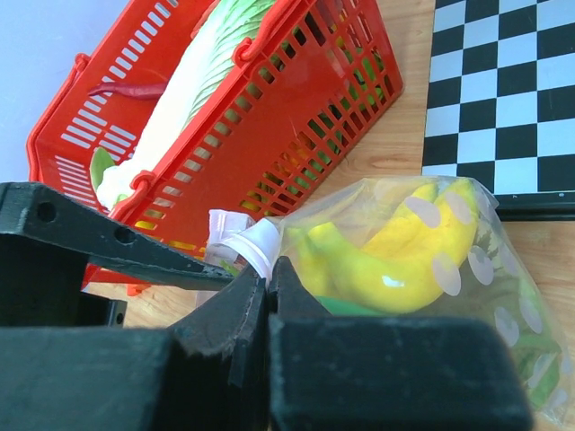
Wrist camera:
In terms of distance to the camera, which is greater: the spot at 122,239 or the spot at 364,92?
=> spot at 364,92
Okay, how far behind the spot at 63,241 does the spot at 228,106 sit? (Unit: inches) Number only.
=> 7.7
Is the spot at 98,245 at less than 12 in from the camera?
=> yes
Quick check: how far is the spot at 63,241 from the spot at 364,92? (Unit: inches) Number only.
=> 15.2
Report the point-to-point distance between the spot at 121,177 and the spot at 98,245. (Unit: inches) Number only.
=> 15.2
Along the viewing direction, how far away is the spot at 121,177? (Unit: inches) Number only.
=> 20.1
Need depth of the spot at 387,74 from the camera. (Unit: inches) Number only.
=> 18.0
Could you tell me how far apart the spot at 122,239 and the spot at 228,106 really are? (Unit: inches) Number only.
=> 8.1
